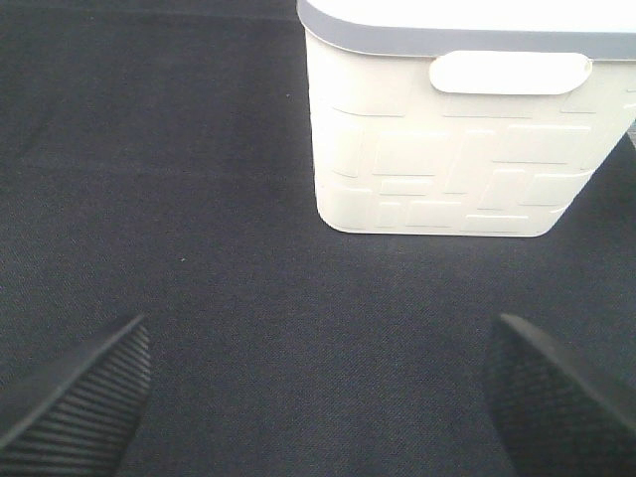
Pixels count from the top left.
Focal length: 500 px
Estimate the extra distance from the camera to point (47, 315) compared with point (479, 43). (Unit: centimeters) Answer in a sentence.
Answer: My estimate is 11.7 centimeters.
Estimate the extra distance from the camera to point (212, 178) compared with the white bin near (457, 148). (Unit: centimeters) Answer in a sentence.
Answer: My estimate is 13.1 centimeters.
Estimate the extra distance from the camera to point (21, 199) compared with point (265, 361). (Unit: centimeters) Answer in a sentence.
Answer: My estimate is 7.8 centimeters.
Estimate the extra distance from the camera to point (203, 188) compared with point (478, 27). (Unit: centimeters) Answer in a sentence.
Answer: My estimate is 19.9 centimeters.
Estimate the true distance between point (203, 188) and the white bin near (457, 148). (Unit: centimeters) Tell me briefly.
Answer: Close to 22.3 centimeters.
